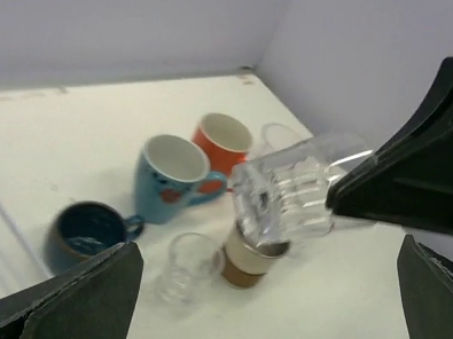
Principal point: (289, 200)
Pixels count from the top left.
Relative to the camera, what is the 3D location of the tan cup? Give three values in centimeters along the axes x right, y up, z backward.
(-4.8, -7.7, -55.4)
